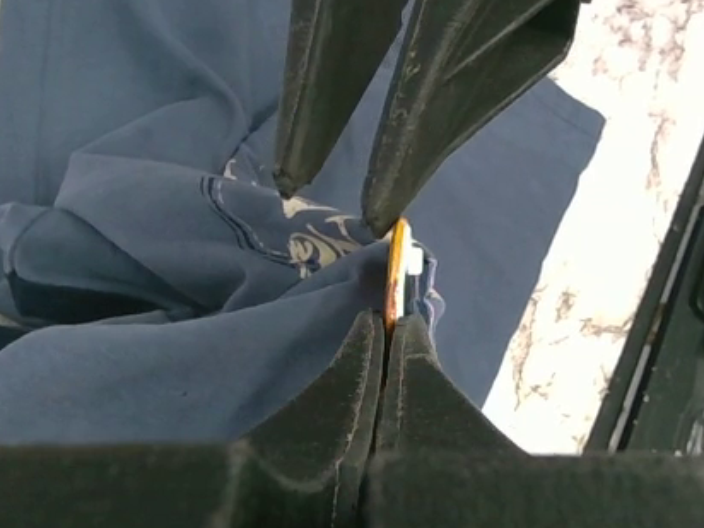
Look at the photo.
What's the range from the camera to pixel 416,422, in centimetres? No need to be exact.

~9 centimetres

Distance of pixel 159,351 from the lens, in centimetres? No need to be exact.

~18 centimetres

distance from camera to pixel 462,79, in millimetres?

~148 millimetres

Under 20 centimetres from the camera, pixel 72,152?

nope

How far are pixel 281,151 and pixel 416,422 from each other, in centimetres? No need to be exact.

~9 centimetres

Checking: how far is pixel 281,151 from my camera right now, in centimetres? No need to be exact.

~15 centimetres

